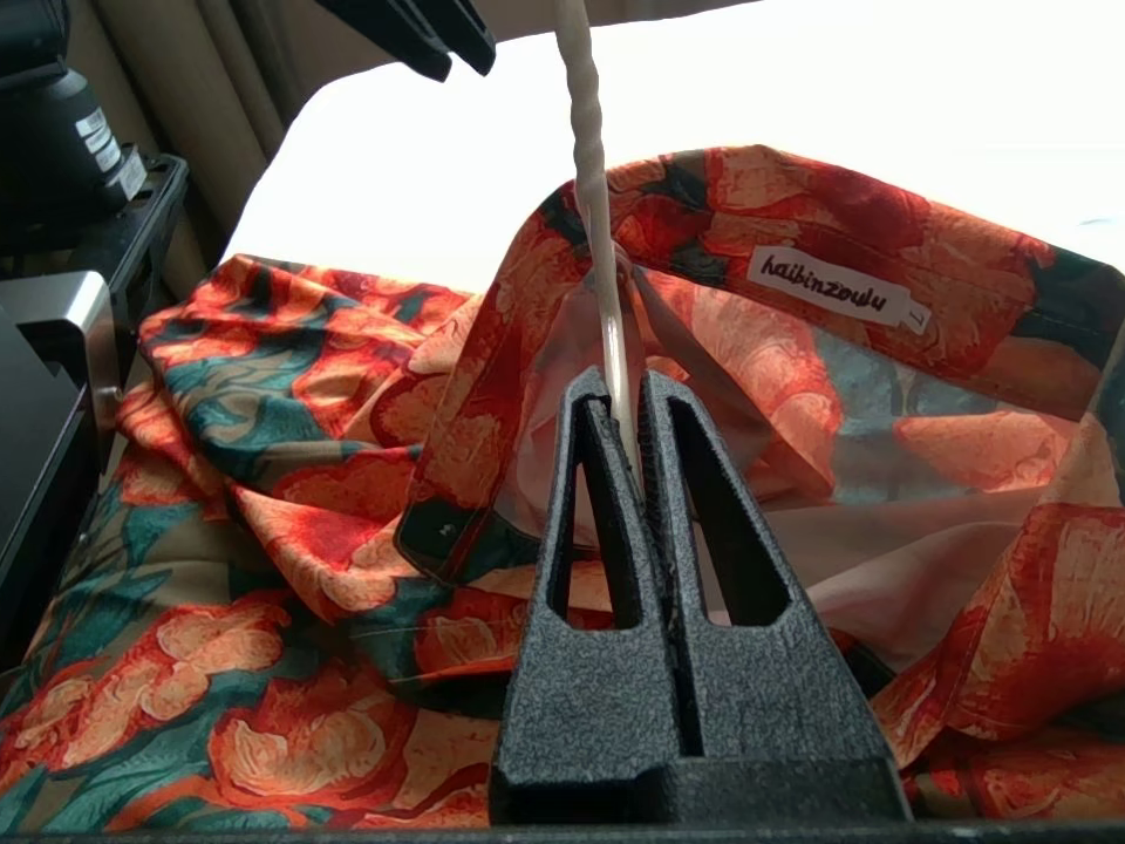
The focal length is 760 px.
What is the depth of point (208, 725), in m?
0.23
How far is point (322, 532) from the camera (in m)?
0.28
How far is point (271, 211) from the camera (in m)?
0.59
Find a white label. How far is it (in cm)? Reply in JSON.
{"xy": [837, 287], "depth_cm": 22.1}
